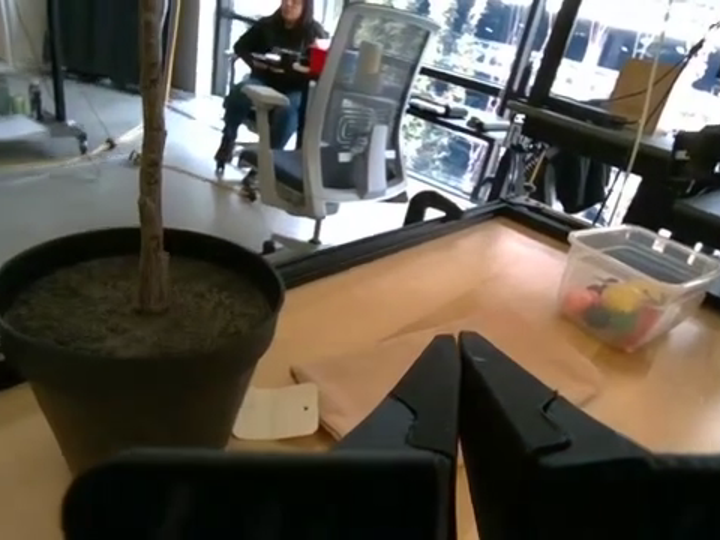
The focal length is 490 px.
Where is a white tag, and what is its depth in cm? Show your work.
Pixel: (275, 411)
Endpoints: (275, 389), (275, 440)
Apparent size = 440 − 389 = 51 px
Physical size ≈ 3.2 cm
Distance = focal length × physical size ÷ apparent size = 490 × 3.2 ÷ 51 = 30.7 cm
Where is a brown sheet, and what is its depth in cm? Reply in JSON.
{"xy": [353, 381], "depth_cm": 32.3}
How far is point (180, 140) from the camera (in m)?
3.734
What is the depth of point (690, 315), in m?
0.591
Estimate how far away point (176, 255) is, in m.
0.271
